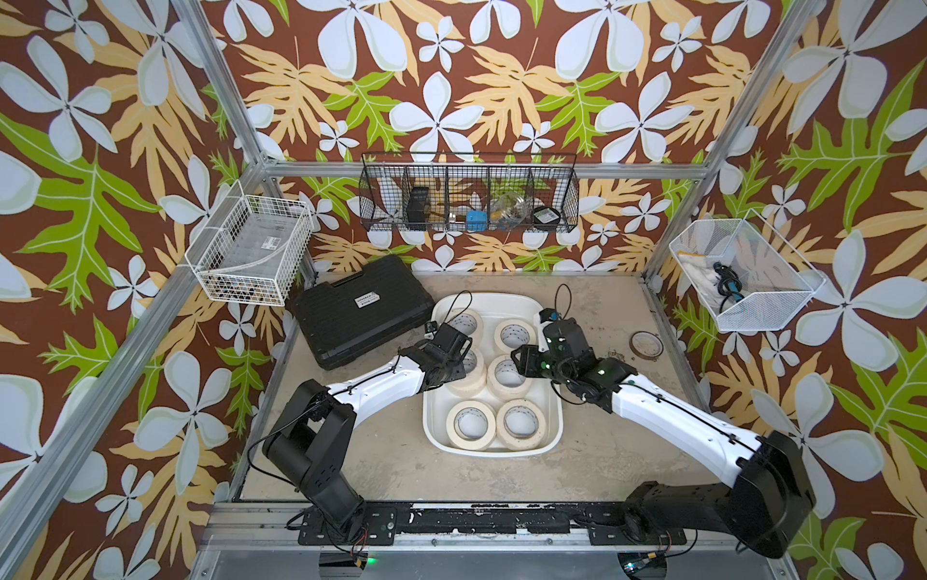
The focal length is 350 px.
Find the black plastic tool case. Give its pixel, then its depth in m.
(349, 315), 1.041 m
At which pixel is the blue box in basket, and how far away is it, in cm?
(477, 220), 96.9 cm
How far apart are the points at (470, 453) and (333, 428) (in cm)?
36.1
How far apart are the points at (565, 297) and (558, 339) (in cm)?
59.9
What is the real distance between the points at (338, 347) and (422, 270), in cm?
44.8
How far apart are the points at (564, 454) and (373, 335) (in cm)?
58.5
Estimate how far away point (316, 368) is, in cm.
97.3
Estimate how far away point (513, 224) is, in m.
0.945
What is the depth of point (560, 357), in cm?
63.9
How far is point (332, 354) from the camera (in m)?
0.948
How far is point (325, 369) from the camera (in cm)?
98.2
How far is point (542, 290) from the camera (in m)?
1.201
